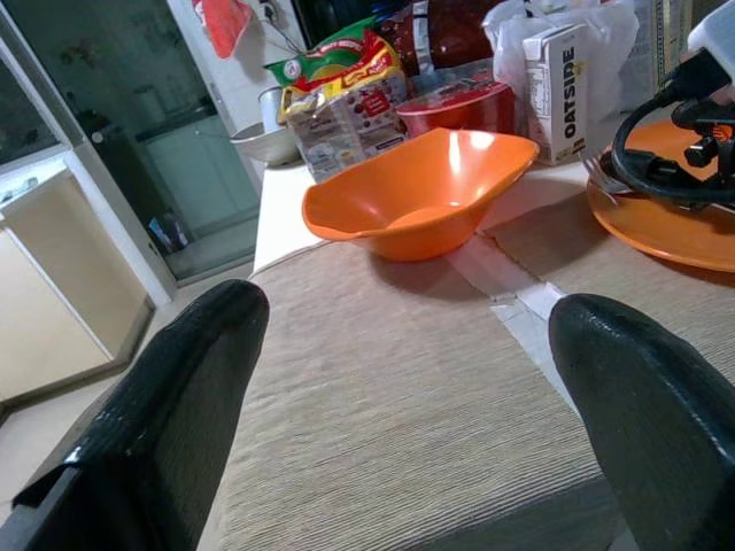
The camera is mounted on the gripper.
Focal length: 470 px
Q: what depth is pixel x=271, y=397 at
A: That's 291 millimetres.
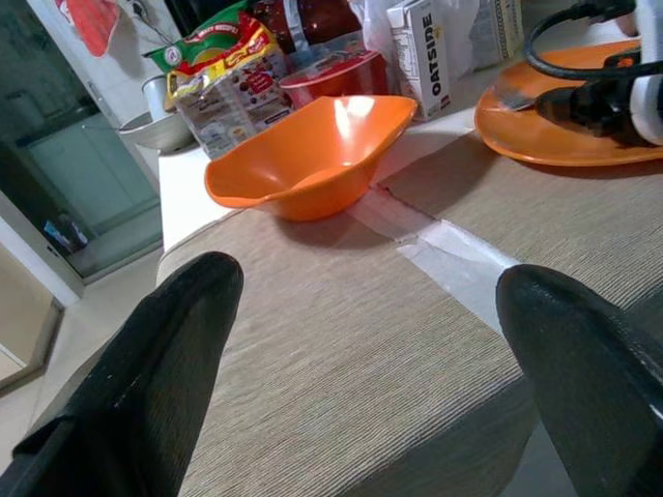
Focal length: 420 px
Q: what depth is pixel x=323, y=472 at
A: That's 189 millimetres.
